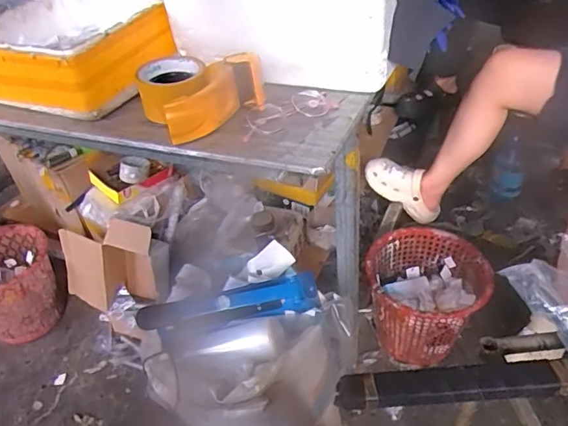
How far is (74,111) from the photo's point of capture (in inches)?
26.69

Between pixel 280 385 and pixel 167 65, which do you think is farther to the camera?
pixel 280 385

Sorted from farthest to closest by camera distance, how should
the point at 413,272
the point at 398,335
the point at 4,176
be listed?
the point at 4,176, the point at 413,272, the point at 398,335

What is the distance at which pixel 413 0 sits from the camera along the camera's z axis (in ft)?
2.089

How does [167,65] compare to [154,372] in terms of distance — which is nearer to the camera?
[167,65]

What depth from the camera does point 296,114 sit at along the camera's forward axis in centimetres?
61.5

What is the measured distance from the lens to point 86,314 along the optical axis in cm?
139.9

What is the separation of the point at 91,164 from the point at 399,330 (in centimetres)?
93.0

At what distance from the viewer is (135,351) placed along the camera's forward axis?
1.296m

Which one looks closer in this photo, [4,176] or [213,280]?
[213,280]

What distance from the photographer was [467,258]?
3.839ft

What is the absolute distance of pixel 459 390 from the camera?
60.8 centimetres

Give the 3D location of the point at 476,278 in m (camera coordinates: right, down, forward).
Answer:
(0.461, 0.158, 1.152)

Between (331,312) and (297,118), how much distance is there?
1.355 ft

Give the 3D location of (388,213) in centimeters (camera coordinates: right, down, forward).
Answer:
(29.9, 0.1, 137.3)

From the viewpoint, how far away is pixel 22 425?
117.4cm

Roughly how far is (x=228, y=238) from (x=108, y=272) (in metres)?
0.334

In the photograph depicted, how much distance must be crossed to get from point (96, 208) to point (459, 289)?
0.983 meters

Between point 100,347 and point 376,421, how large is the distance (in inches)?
30.47

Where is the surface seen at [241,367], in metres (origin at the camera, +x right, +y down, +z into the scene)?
(-0.071, 0.254, 0.784)

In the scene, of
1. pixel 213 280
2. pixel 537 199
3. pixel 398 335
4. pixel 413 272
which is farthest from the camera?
pixel 537 199

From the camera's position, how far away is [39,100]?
2.246 feet

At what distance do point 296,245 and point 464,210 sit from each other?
2.148 feet
